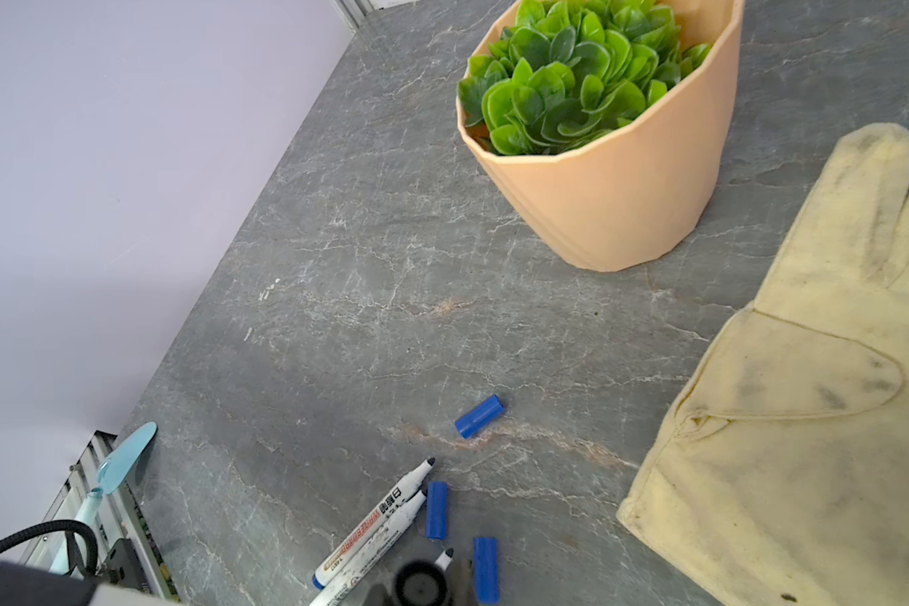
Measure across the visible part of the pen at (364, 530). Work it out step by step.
Actual size ≈ 12.5 cm
Edges: (314, 584), (433, 457)
Apparent size = √((433 - 314)² + (584 - 457)²) = 174 px
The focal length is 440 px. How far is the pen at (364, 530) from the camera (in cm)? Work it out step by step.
Depth = focal length · actual size / apparent size = 440 · 12.5 / 174 = 31.6 cm
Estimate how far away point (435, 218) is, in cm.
41.1
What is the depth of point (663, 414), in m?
0.248
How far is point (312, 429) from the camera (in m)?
0.399
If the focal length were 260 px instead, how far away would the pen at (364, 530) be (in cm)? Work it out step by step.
Depth = focal length · actual size / apparent size = 260 · 12.5 / 174 = 18.7 cm
